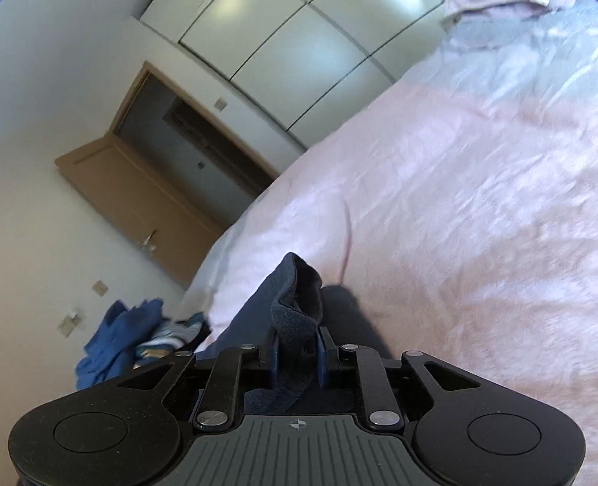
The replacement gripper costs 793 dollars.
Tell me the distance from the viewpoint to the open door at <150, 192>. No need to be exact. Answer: Approx. 2.3 m
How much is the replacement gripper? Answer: The replacement gripper costs 793 dollars.
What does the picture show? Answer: A black gripper holds dark navy fabric beside a bed with a pale pink and blue cover, in a tilted view of a room with an open brown door and pale cabinets.
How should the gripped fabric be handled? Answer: Hold it firmly and lift slowly.
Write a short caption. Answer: A robot gripper grasps dark fabric in a bedroom.
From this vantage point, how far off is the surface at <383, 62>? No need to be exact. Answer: Approx. 1.8 m
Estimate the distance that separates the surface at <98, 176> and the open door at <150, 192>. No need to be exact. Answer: Approx. 0.5 m
